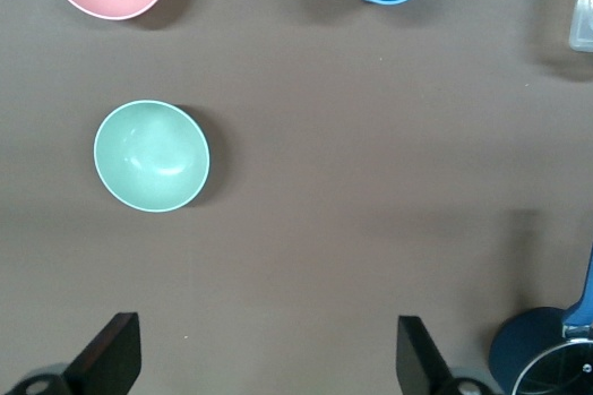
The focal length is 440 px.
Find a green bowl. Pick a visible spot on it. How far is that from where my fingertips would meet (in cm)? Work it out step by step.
Where the fingertips would meet: at (273, 325), depth: about 16.4 cm
Green bowl: at (152, 149), depth: about 49.7 cm
Ahead = object depth - fingertip depth = 49.7 - 16.4 = 33.3 cm
Right of the fingertips: about -15.9 cm
Down from the fingertips: about -7.8 cm
Distance = sqrt(ahead^2 + right^2 + down^2) = sqrt(33.3^2 + (-15.9)^2 + (-7.8)^2) = 37.7 cm
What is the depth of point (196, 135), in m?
0.49
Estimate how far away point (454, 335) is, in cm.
56.7
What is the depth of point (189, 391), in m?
0.59
